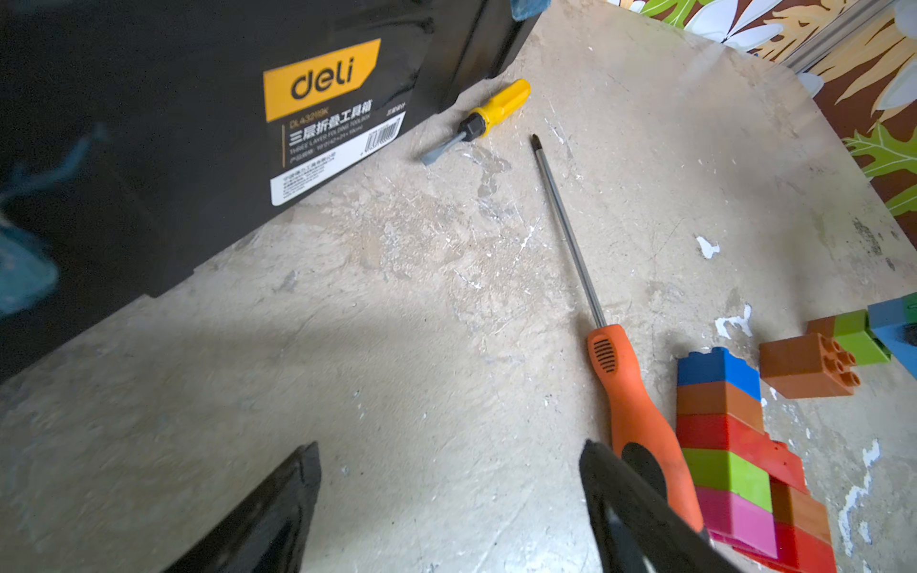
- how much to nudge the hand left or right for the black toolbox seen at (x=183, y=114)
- 2.7 inches to the left.
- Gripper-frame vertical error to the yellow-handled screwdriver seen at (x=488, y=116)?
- 3.3 inches up.
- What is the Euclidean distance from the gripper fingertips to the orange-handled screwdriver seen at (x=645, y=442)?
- 4.8 inches.
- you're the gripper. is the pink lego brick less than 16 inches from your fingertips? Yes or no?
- Yes.
